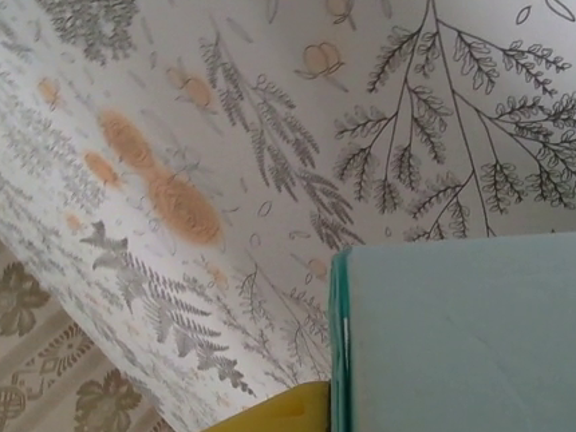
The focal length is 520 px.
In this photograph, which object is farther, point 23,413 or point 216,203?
point 23,413

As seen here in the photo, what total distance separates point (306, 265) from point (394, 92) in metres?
0.10

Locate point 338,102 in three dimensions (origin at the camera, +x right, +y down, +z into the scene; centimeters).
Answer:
(1.7, -3.7, 17.1)

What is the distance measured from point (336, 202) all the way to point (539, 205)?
0.08 m

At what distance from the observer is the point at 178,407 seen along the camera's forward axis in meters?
0.48

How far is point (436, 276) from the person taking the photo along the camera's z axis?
7.4 cm

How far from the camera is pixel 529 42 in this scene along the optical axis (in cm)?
12.4

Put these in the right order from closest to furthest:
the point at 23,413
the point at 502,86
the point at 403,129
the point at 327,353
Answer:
the point at 502,86
the point at 403,129
the point at 327,353
the point at 23,413

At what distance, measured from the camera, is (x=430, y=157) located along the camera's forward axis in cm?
16.2

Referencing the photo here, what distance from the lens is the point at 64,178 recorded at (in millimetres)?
321

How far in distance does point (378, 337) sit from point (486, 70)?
0.10m

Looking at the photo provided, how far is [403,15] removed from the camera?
0.14m

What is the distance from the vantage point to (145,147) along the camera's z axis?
0.25 m

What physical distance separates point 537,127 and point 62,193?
28.7 cm

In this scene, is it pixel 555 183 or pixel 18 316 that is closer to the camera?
pixel 555 183

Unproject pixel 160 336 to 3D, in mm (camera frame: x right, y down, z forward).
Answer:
(-93, 89, 396)

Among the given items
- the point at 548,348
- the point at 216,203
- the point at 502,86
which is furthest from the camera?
the point at 216,203

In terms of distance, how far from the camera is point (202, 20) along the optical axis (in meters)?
0.18

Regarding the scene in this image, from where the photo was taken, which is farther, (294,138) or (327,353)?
(327,353)

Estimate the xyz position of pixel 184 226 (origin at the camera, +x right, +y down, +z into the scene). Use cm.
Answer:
(-5.3, 0.5, 27.7)

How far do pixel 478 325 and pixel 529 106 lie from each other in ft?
0.29

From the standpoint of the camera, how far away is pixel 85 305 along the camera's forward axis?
17.61 inches

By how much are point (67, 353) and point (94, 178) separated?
0.942 feet
